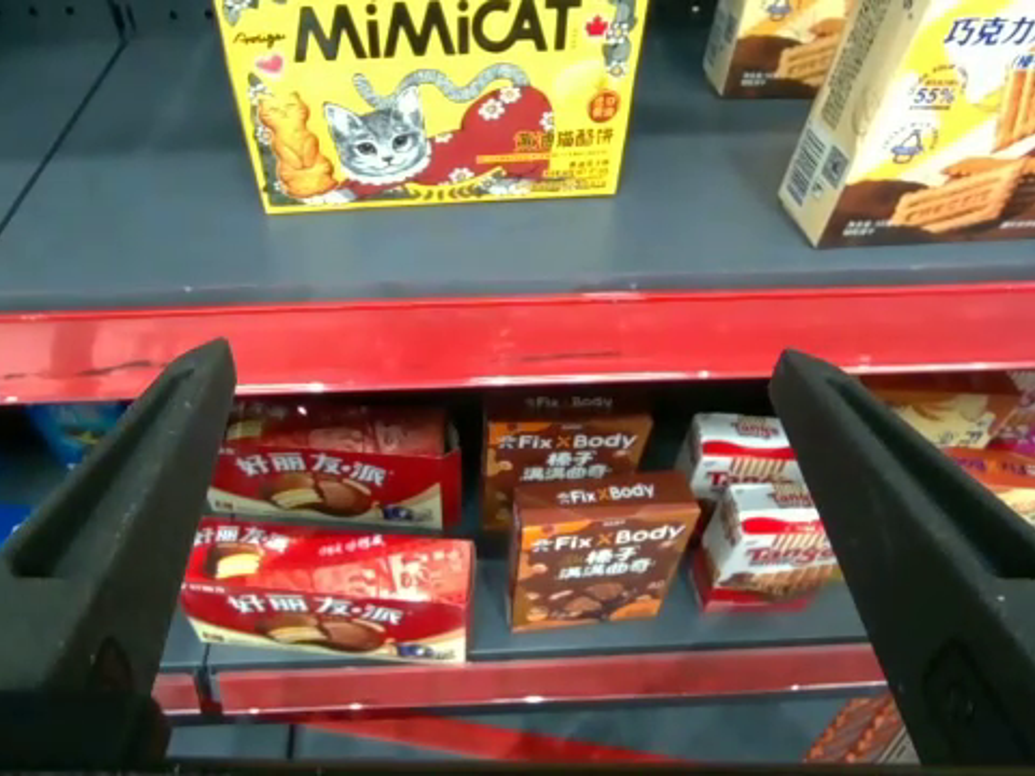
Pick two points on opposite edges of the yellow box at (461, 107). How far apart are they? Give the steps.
True size ~ 18.6 cm
Opposite edges: (236, 107), (630, 107)
Size in the image = 630 - 236 = 394 px
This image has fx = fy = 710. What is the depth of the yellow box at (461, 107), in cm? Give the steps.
Distance from the camera = focal length * true size / size in the image = 710 * 18.6 / 394 = 33.5 cm
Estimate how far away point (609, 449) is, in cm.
64.8
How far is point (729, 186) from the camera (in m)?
0.39
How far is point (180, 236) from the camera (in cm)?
33.9
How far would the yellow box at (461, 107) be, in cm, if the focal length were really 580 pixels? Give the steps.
Distance from the camera = focal length * true size / size in the image = 580 * 18.6 / 394 = 27.4 cm
